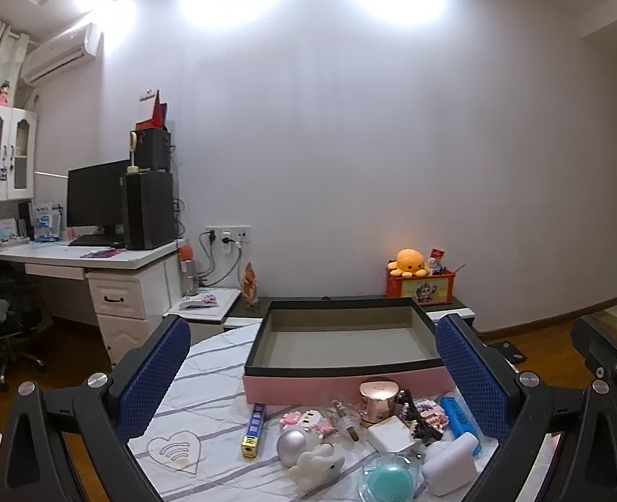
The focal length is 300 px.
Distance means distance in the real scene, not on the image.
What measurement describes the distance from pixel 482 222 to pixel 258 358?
1.621 m

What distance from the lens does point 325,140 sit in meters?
1.476

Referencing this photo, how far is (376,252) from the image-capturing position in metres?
1.589

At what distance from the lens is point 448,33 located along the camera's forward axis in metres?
1.317

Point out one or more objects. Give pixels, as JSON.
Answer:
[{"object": "counter", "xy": [221, 492]}]

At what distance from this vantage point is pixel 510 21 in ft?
4.122

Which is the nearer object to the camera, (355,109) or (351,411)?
(351,411)

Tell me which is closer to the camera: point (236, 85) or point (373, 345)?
point (373, 345)

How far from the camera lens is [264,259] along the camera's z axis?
1.598 metres

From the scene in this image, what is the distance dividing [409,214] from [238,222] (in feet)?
3.044

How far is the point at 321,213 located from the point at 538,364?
5.254 feet

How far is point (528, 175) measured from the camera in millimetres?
1483

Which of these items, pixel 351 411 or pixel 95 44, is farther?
pixel 95 44

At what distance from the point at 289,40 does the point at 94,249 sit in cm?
155.0

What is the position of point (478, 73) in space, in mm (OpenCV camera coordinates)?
(1054, -1074, 1365)

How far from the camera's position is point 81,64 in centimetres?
135.9

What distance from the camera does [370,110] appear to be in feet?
4.723

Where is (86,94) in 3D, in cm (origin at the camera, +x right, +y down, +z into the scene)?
(-155.0, -104.8, 141.3)
